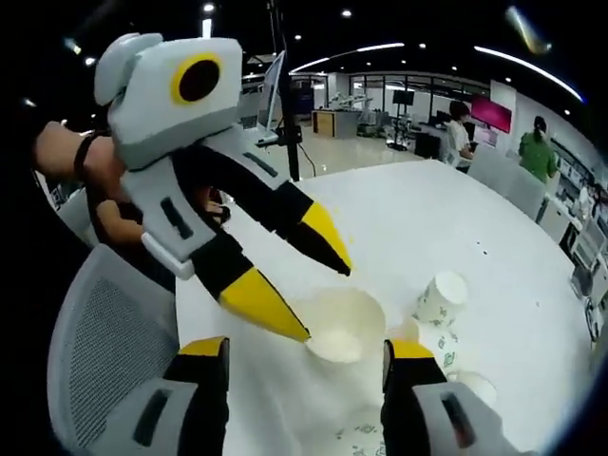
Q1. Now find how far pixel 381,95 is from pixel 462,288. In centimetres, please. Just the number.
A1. 637

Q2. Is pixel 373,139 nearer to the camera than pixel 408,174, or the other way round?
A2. pixel 408,174

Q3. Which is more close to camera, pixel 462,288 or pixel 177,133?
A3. pixel 177,133

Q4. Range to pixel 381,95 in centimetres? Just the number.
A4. 430

